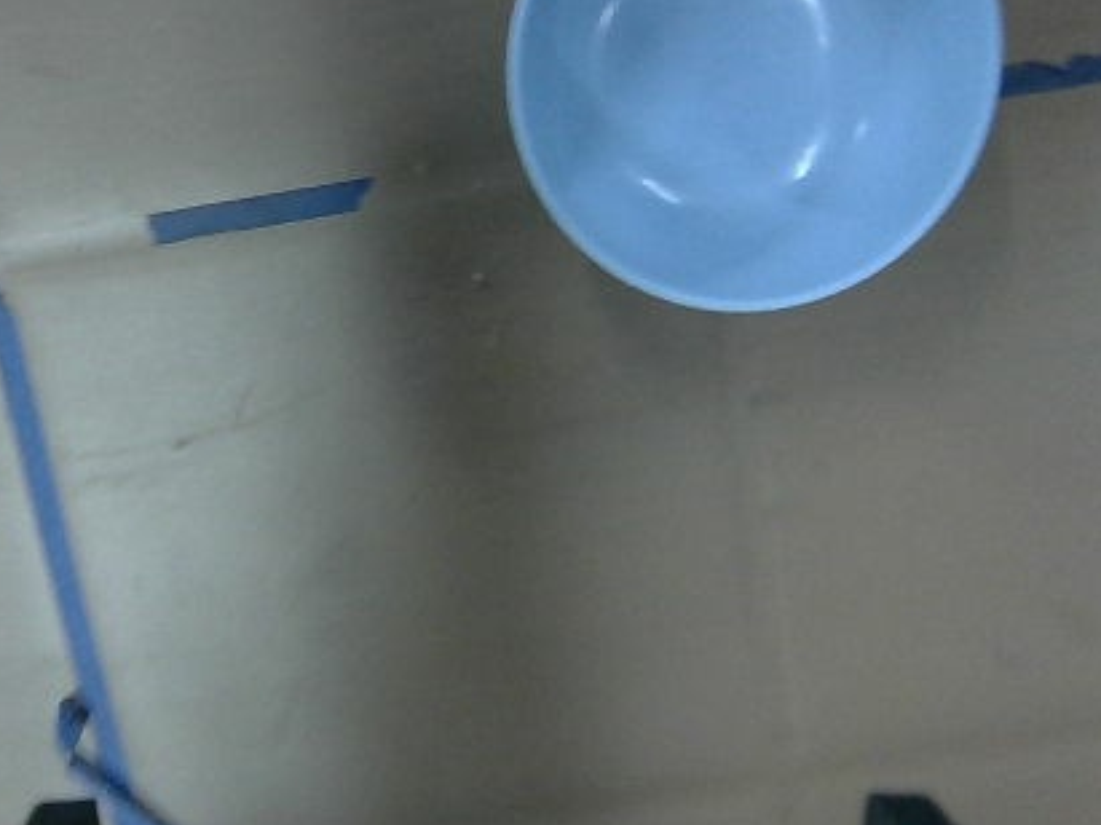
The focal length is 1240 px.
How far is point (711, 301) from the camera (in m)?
0.354
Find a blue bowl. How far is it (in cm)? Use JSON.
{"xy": [751, 62], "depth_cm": 38.8}
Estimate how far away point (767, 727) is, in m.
0.447
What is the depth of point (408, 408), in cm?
42.1
